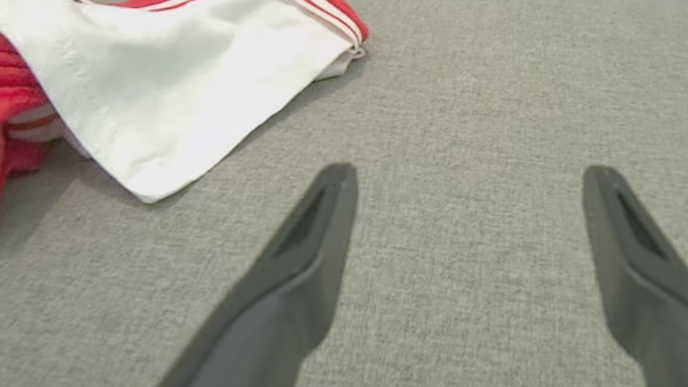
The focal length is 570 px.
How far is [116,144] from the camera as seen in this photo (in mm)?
237

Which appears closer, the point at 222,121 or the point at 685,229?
the point at 685,229

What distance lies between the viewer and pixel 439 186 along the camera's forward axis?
0.745 feet

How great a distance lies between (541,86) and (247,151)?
144 mm

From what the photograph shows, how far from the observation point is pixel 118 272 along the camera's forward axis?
0.217 metres

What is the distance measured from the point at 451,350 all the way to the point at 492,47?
18.4cm

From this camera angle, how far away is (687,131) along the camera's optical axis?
234 mm

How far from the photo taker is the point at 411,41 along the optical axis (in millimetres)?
312

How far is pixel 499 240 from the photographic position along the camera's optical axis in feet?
0.671

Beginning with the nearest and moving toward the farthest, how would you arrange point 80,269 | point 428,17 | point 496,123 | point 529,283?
1. point 529,283
2. point 80,269
3. point 496,123
4. point 428,17

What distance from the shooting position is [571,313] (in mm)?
180

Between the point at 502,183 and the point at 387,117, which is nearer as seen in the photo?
the point at 502,183

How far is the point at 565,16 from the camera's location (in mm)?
325

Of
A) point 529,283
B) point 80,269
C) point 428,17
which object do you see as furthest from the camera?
point 428,17

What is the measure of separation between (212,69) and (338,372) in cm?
14.9

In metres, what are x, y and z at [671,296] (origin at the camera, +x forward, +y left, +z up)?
(0.071, -0.044, -0.014)

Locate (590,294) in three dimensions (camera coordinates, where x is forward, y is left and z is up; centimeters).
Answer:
(18.4, -8.4, -3.5)

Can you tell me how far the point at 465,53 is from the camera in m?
0.297

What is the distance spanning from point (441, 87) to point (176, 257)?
14.3 centimetres

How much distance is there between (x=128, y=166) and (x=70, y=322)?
0.202 feet

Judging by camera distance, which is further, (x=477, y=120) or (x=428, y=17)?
(x=428, y=17)

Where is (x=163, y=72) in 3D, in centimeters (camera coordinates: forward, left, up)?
(25.0, 7.4, 5.1)

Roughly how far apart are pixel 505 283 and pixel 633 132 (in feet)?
0.347
